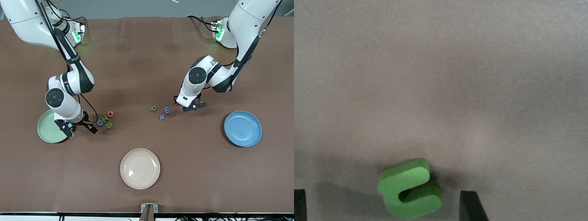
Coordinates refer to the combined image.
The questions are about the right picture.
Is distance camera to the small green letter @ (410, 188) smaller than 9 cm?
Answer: nope
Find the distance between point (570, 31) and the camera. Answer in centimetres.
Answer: Approximately 14.1 cm.
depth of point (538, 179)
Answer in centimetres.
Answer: Roughly 16.1 cm from the viewpoint.
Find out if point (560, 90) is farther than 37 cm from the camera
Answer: nope
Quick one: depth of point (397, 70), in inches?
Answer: Depth: 5.6 in.
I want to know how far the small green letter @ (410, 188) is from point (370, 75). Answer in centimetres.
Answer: The distance is about 5.5 cm.
